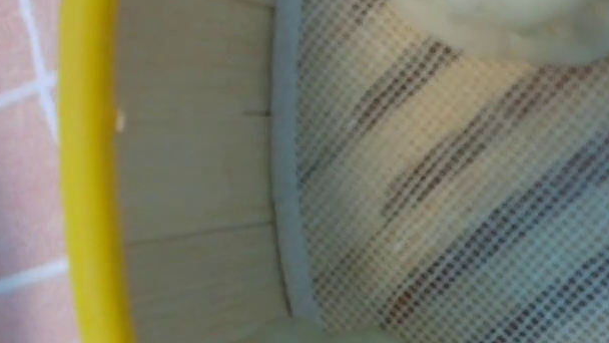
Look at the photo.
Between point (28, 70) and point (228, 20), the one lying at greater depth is point (28, 70).
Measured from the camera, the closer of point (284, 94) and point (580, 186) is point (580, 186).
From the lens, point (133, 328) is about 4.5 in away.
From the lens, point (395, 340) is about 5.2 in away.
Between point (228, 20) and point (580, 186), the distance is 2.2 in.
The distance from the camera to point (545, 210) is 4.9 in.
